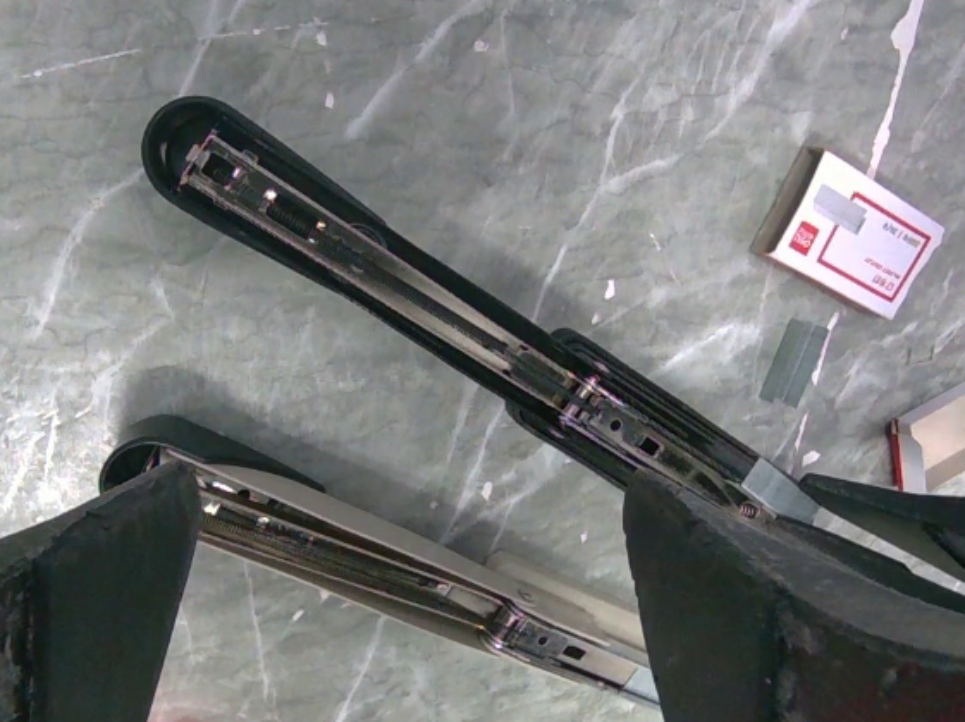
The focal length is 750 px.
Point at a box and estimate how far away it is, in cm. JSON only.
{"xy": [843, 232], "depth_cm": 26.0}
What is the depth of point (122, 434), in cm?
22.3
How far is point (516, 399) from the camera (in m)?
0.23
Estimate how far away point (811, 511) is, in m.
0.26
